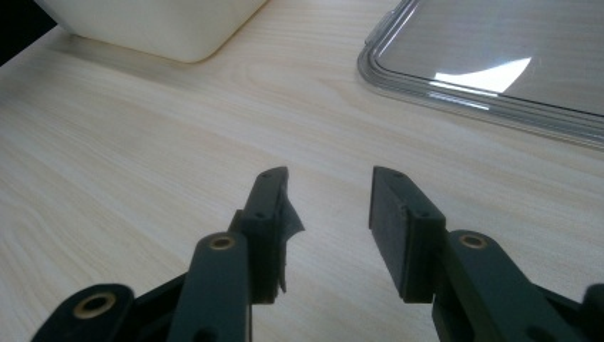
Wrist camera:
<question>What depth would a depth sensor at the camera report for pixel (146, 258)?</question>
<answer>That's 17.8 cm.</answer>
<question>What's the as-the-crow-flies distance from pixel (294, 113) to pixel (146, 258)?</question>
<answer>About 12.8 cm.</answer>
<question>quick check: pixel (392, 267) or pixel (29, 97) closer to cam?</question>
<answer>I'd say pixel (392, 267).</answer>
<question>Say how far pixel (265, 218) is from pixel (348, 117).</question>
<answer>I'd say 13.7 cm.</answer>
